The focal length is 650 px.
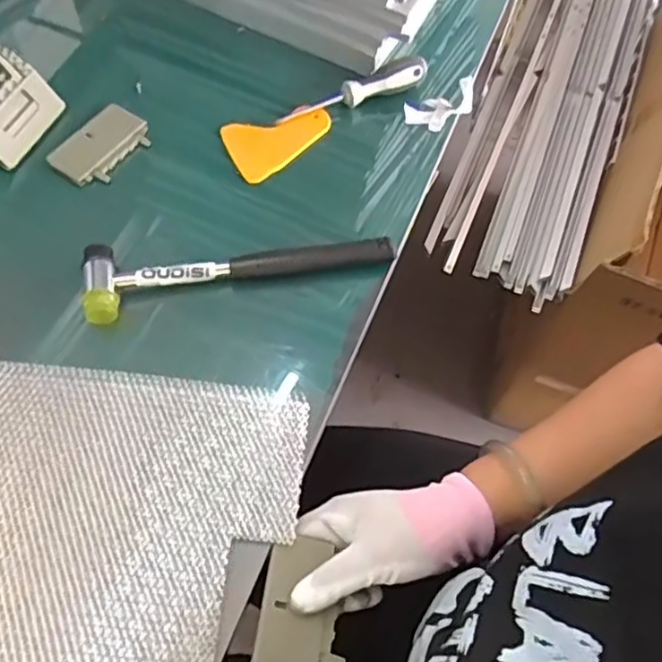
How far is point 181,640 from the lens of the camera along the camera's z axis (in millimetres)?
391

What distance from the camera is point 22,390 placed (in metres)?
0.443

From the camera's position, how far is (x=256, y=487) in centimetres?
43.8

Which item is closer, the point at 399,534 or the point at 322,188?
the point at 399,534

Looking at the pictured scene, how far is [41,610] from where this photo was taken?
38.9 centimetres

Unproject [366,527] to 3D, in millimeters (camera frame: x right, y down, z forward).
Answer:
(23, 127, 421)

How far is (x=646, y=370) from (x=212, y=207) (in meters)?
0.624

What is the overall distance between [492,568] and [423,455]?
33.7 cm

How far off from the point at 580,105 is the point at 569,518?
2.453ft

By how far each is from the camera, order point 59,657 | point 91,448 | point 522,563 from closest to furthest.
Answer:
point 522,563 → point 59,657 → point 91,448

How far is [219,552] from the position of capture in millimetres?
417

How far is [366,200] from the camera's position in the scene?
799 mm

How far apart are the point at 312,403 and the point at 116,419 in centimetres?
13.7

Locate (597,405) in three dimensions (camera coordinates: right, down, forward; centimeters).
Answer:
(18.2, 5.1, 44.4)

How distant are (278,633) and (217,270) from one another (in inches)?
10.37

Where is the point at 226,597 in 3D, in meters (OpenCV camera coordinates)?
(-0.065, 0.166, 0.405)

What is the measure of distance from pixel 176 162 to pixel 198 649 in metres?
0.640

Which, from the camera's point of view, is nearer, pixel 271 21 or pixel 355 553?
pixel 355 553

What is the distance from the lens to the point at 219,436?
1.484 ft

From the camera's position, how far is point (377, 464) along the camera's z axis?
67.5 centimetres

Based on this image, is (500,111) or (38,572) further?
(500,111)

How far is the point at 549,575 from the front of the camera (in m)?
0.285

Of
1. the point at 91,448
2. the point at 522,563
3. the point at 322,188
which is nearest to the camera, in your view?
the point at 522,563
